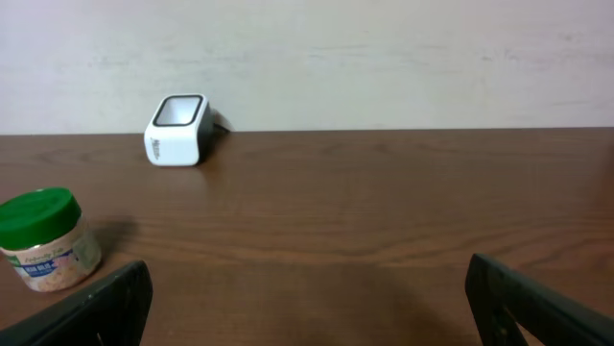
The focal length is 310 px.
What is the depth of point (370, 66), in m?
0.543
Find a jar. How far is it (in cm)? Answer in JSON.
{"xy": [50, 248], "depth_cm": 27.8}
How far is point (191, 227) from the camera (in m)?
0.378
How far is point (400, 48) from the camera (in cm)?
52.5
